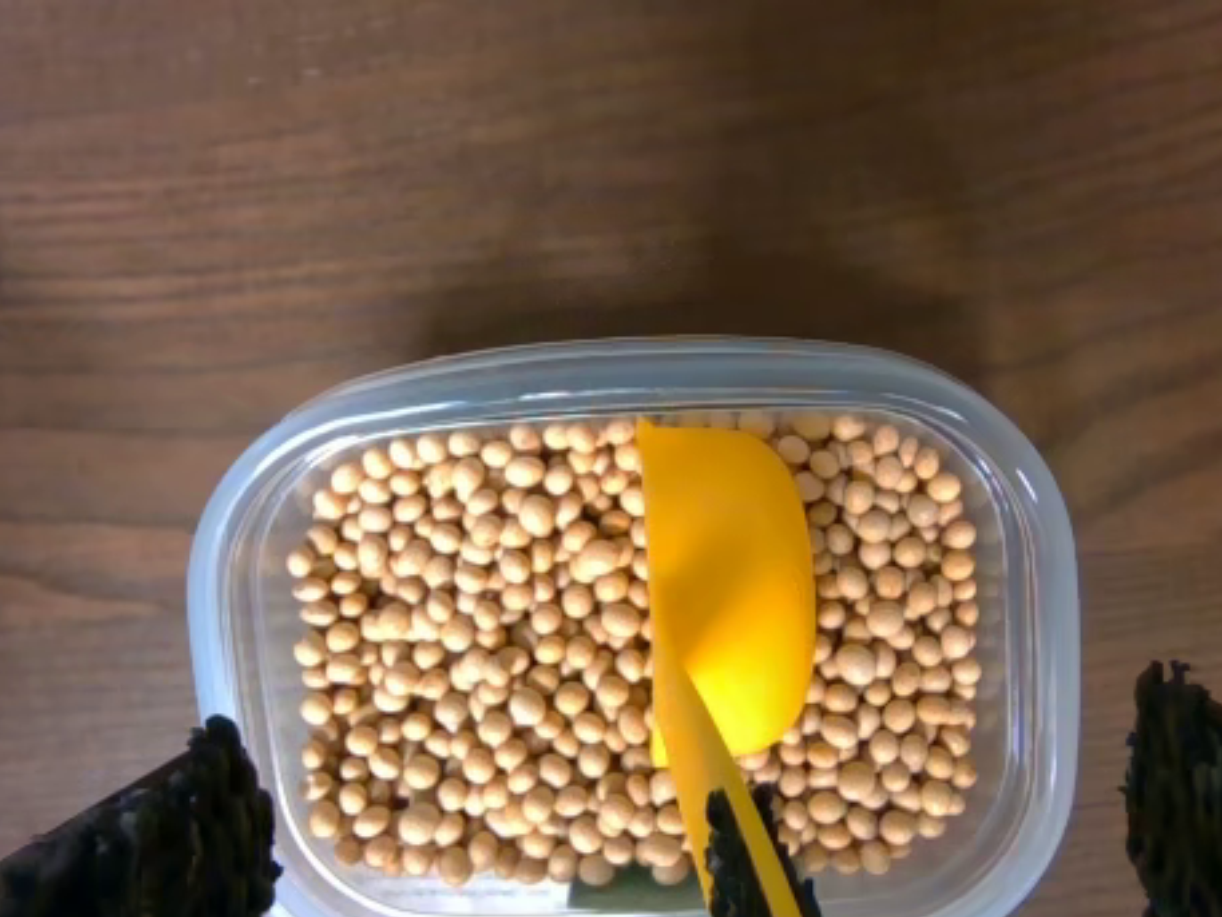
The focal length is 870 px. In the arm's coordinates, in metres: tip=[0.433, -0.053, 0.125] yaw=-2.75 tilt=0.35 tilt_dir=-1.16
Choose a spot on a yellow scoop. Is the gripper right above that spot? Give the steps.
Yellow scoop: at (725, 519)
Spot straight below the gripper: (671, 674)
Error right in the picture ≈ 0.010 m
Error up in the picture ≈ 0.023 m
Picture right, in the arm's axes = (cos(yaw), sin(yaw)) = (cos(-2.75), sin(-2.75)) = (-0.924, -0.382)
Picture up, in the arm's axes = (-sin(yaw), cos(yaw)) = (0.382, -0.924)
Move = error right · picture right + error up · picture up = 0.010 · (-0.924, -0.382) + 0.023 · (0.382, -0.924) = (0.000, -0.025) m
New position = tip + move = (0.433, -0.053) + (0.000, -0.025) = (0.433, -0.078) m
Distance to move = √(0.000² + (-0.025)²) = 0.025 m
Lined up (within 0.02 m)? 0.025 ≥ 0.02, so no
